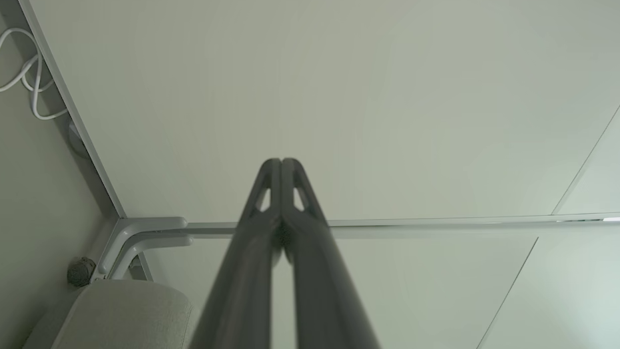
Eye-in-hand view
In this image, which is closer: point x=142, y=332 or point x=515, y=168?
point x=142, y=332
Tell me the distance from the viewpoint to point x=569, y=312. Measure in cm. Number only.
118.0
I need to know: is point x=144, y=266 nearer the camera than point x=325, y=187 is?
no
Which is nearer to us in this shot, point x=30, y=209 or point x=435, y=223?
point x=30, y=209
